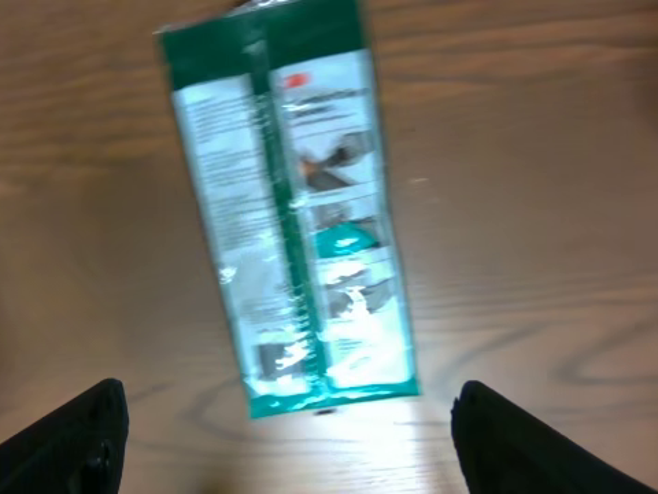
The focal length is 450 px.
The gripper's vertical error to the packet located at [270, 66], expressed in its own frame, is 4.9 cm up.
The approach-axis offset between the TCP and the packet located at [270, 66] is 25.0 cm.
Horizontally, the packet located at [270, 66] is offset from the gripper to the left.
